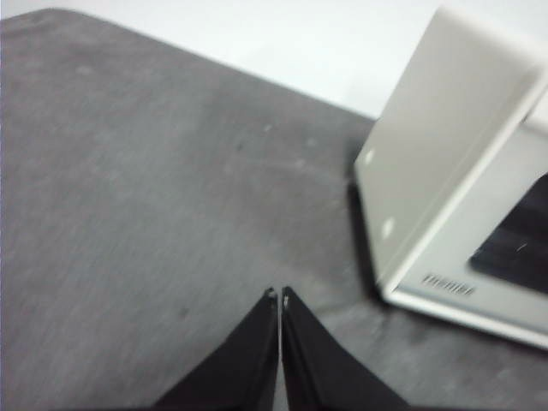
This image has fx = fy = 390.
So how far away from us is the surface at (265,19) in this picture (m)? Just the number.
0.626

With the surface at (483,394) as zero, what's the depth of the surface at (312,157) (m)? Just the number.
0.219

Quick one: the oven seen at (462,187) or the surface at (333,114), which is farther out from the camera?
surface at (333,114)

How far away from the viewer does the surface at (403,140) sit (m)? Just the number.
0.340

The surface at (331,223) is it farther from camera than the surface at (428,114)?
Yes

For the log: distance between the surface at (331,223) and the surface at (428,114) (m)? Just the number.
0.141

